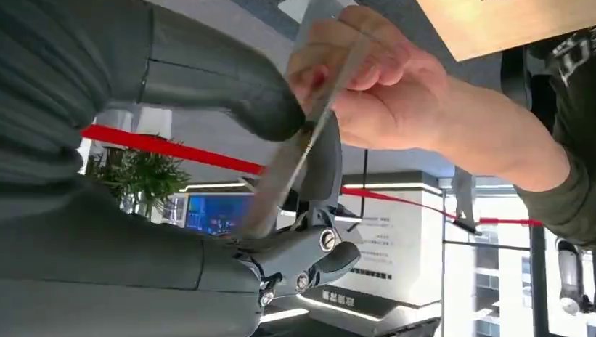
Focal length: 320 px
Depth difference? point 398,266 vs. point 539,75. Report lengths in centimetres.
376.9 cm.
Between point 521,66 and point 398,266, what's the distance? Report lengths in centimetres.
444.8 cm.
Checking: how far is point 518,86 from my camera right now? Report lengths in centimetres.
81.5 cm.
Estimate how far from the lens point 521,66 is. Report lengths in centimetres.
81.3 cm.
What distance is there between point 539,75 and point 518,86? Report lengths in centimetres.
30.3 cm.
